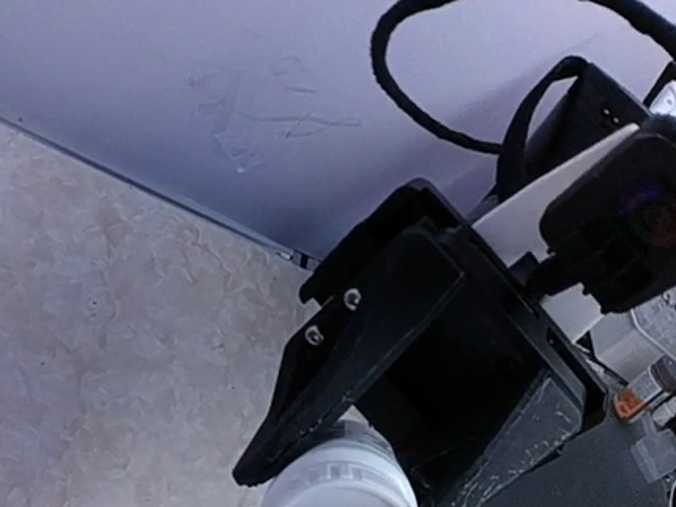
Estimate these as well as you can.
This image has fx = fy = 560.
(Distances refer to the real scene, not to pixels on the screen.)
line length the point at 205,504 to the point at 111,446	0.08 m
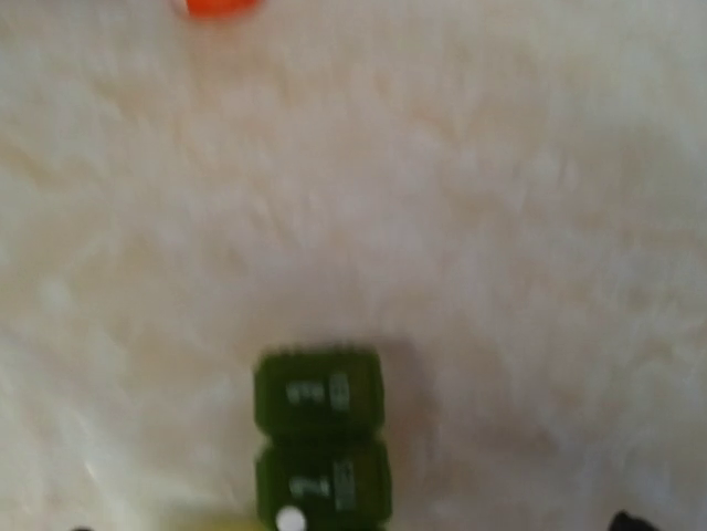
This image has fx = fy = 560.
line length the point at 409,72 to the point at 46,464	0.23 m
